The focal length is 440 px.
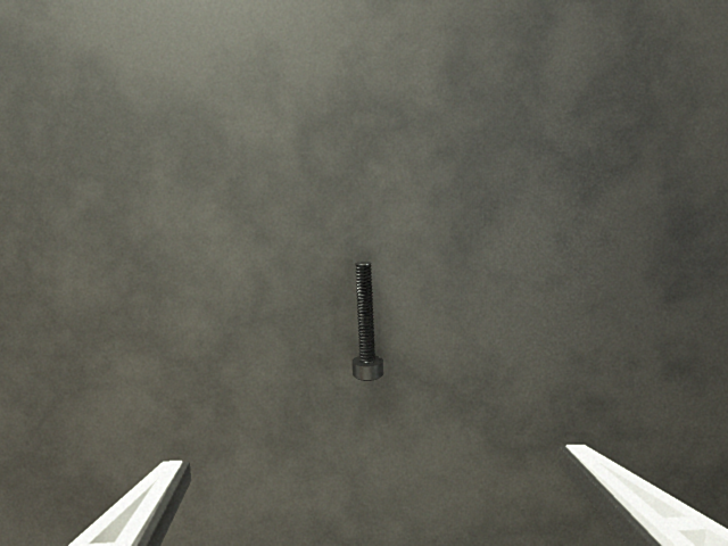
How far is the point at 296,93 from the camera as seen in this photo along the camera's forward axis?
0.657 ft

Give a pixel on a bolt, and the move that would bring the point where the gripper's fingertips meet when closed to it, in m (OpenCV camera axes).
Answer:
(366, 356), offset (-0.002, -0.003, 0.111)

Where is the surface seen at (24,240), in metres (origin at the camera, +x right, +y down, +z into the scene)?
(-0.164, -0.015, 0.206)

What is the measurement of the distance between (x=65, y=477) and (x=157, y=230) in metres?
0.143

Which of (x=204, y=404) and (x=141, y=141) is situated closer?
(x=141, y=141)

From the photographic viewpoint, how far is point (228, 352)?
8.65 inches

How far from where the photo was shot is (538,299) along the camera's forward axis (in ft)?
0.729

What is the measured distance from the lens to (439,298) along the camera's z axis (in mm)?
220

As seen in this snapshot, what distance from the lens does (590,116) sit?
8.19 inches

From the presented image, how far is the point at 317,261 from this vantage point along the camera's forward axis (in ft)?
0.702

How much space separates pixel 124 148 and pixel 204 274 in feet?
0.225

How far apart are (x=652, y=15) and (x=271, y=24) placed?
16.8 centimetres

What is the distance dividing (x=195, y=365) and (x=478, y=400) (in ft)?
0.476

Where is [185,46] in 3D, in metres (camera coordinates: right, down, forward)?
(-0.080, -0.101, 0.194)

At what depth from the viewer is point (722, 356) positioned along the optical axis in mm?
232

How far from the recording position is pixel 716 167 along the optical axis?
215mm
